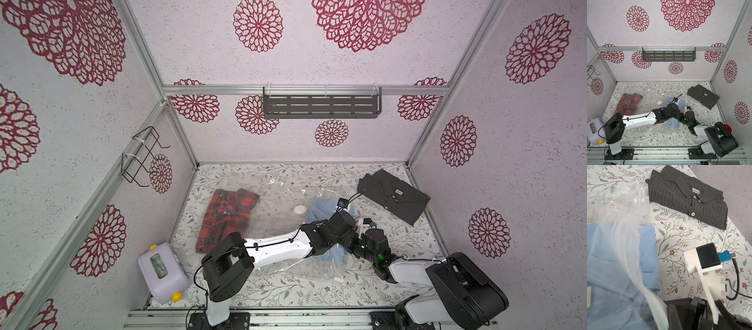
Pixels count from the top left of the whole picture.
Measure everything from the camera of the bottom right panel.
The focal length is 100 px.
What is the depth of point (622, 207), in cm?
28.7
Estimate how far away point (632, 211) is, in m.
0.290
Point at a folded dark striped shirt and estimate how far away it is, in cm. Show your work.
Position in the image: (689, 199)
Edges: (649, 179), (727, 210)
Apparent size = sqrt((727 - 649)^2 + (210 - 179)^2) = 84 px
True size: about 30.6 cm
Depth = focal length * true size / apparent size = 100 * 30.6 / 84 = 36.4 cm
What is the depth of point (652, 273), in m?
0.207
